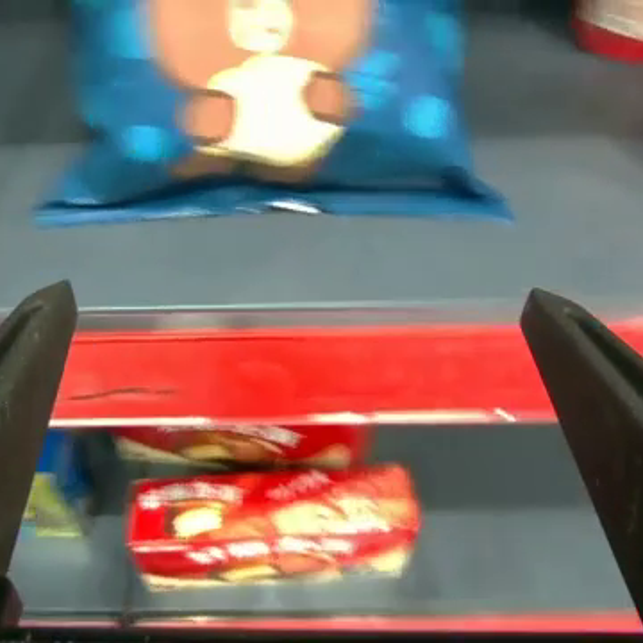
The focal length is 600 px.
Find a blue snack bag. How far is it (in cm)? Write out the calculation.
Position in the image: (267, 106)
Opposite edges: (81, 112), (456, 106)
Span in pixels = √((456 − 81)² + (112 − 106)²) = 375 px
True span ≈ 15.7 cm
Depth = focal length × true span / span in pixels = 600 × 15.7 / 375 = 25.1 cm
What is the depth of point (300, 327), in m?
0.23
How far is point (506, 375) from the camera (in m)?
0.23
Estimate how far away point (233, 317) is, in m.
0.23
